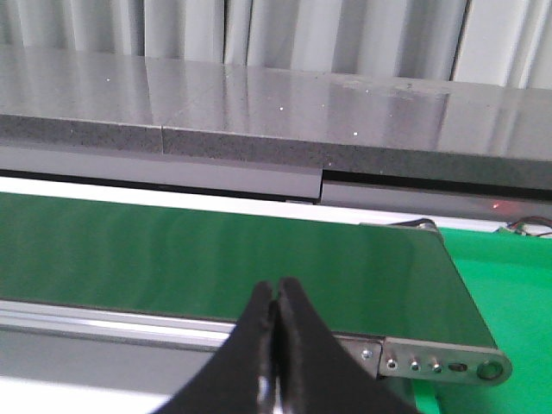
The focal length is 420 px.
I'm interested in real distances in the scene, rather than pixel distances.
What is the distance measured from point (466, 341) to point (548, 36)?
3.436 feet

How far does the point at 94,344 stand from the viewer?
34.7 centimetres

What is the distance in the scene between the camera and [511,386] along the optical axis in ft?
1.085

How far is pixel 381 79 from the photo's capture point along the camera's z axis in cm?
104.1

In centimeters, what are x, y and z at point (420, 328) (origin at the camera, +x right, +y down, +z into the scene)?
(9.8, 8.7, 28.3)

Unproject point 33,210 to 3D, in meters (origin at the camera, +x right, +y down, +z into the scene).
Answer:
(-0.222, 0.012, 0.396)

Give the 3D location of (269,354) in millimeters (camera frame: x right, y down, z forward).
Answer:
(-1, 29, 78)

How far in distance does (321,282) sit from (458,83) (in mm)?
929

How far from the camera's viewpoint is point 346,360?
75 mm

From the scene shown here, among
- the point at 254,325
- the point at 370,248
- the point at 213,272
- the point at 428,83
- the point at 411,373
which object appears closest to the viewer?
the point at 254,325

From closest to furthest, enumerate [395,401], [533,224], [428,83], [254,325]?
[395,401]
[254,325]
[533,224]
[428,83]

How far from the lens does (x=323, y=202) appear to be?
612mm

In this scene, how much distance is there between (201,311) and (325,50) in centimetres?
91.7

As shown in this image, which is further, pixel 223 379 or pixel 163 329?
pixel 163 329

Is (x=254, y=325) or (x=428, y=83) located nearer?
(x=254, y=325)

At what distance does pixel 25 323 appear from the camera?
291 millimetres

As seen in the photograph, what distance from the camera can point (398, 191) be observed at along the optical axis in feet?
1.942

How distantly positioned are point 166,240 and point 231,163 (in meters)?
0.245

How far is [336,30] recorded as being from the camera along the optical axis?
103.5 cm

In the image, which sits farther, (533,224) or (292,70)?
(292,70)

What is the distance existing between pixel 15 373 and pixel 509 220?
1.951ft

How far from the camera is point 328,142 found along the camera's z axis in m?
0.557

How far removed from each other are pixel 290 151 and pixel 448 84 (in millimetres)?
665
